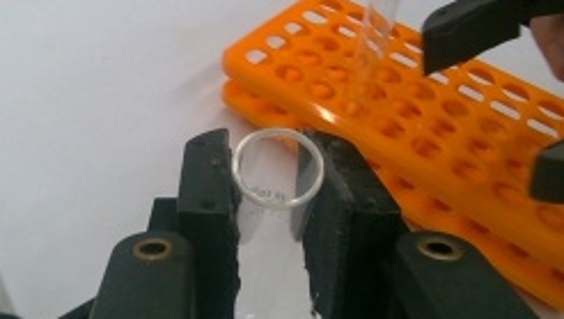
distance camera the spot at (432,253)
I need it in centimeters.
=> Maybe 7.8 centimeters.
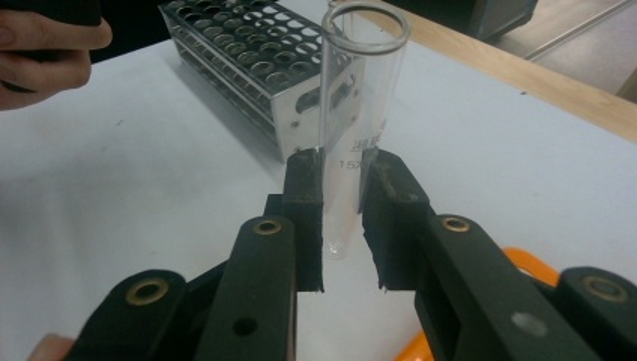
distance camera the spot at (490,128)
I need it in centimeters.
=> Maybe 32.1 centimeters.
